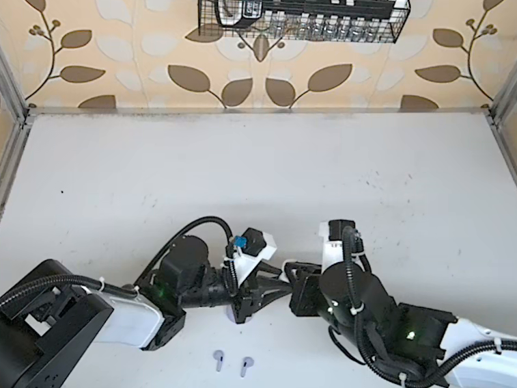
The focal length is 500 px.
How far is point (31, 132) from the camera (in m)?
1.20
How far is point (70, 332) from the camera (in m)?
0.48
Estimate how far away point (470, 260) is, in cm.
97.4
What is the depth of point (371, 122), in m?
1.22
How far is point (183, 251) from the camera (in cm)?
70.7
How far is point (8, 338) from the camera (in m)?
0.48
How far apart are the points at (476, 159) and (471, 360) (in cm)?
70.4
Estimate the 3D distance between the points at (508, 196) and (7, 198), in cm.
107.7
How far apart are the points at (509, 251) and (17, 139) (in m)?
1.13
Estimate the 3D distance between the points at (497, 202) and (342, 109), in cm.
40.2
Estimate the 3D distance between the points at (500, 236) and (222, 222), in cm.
60.0
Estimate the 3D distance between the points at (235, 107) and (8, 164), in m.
0.56
